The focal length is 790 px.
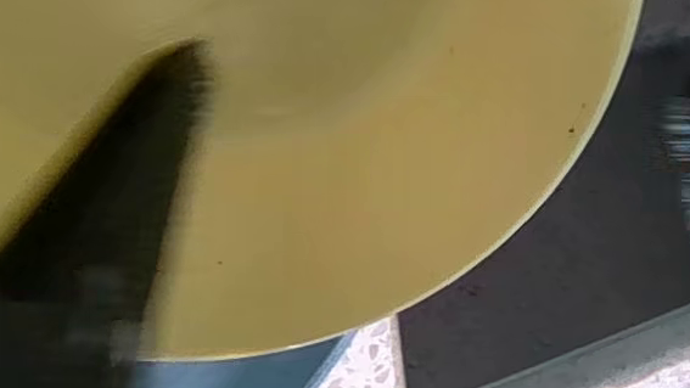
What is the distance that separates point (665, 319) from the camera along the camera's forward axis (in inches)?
10.36

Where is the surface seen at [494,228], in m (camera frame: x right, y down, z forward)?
(0.022, 0.005, 0.120)

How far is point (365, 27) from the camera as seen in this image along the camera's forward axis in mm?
154

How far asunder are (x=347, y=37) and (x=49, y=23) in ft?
0.188

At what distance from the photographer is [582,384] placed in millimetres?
249

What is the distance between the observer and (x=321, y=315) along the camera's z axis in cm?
13.1

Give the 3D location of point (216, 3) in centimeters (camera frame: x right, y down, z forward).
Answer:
(-2.6, -3.9, 15.9)

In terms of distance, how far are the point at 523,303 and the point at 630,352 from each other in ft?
0.125

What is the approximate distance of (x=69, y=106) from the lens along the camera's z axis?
154mm

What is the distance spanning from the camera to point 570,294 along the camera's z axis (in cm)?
27.8

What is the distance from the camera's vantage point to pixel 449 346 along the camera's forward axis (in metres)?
0.258

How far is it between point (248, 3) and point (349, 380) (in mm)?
116

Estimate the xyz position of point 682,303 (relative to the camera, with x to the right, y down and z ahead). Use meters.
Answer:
(0.113, 0.036, 0.266)

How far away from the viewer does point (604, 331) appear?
10.22 inches

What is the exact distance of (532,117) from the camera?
12.0 centimetres

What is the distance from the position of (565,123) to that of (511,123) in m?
0.012
